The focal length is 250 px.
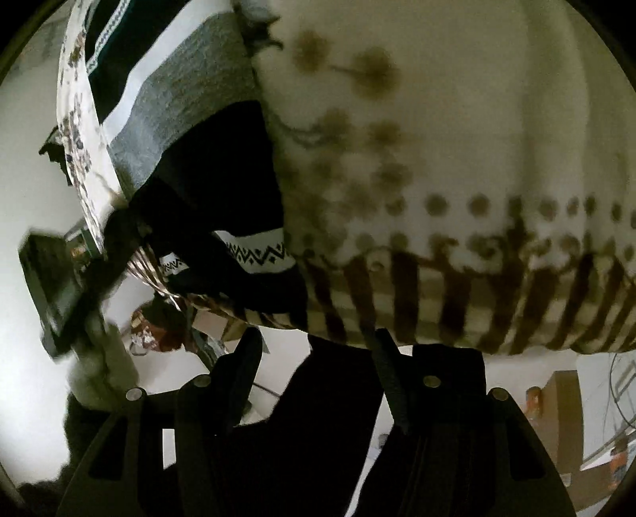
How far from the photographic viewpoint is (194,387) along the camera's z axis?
6.9 centimetres

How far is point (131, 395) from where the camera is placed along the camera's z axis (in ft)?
0.199

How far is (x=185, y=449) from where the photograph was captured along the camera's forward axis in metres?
0.044

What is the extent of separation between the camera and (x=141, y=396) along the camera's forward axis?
0.062 m
